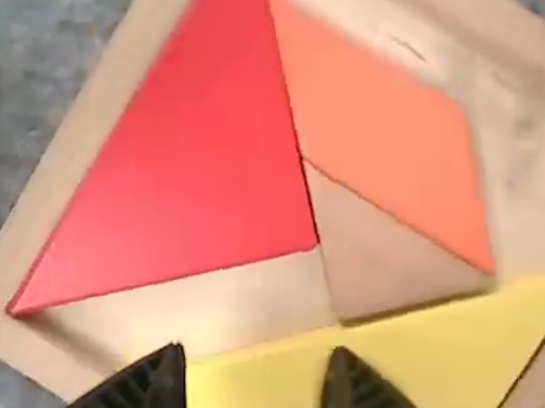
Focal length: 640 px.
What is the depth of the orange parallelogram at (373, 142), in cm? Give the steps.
Physical size ≈ 2.7 cm
Opposite edges: (346, 186), (415, 77)
Apparent size = sqrt((415 - 346)^2 + (186 - 77)^2) = 129 px
Depth = focal length * physical size / apparent size = 640 * 2.7 / 129 = 13.4 cm
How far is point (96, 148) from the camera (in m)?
0.142
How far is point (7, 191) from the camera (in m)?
0.151
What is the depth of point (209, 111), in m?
0.140
